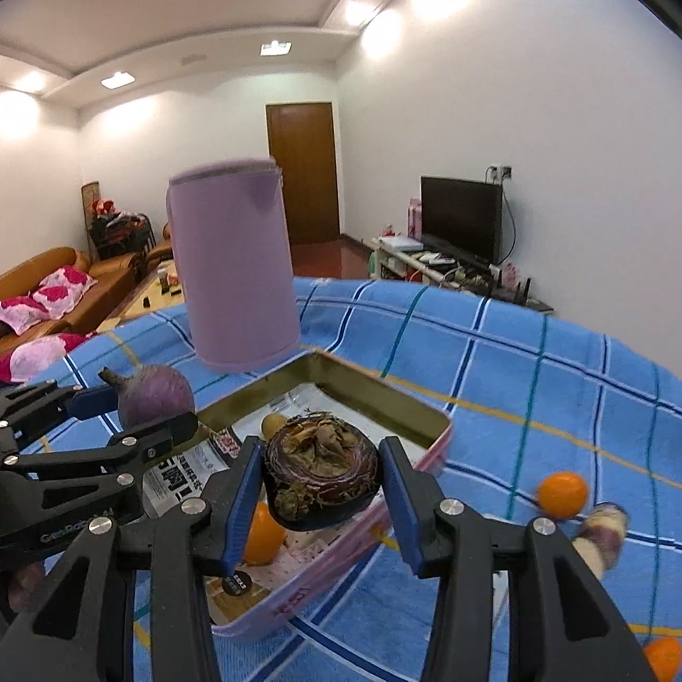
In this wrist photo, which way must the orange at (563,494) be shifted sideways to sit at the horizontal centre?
Left
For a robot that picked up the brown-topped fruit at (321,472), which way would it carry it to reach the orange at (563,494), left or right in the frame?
Right
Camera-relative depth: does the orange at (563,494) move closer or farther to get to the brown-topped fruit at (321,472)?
Closer
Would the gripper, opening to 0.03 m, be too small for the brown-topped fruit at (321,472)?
Yes
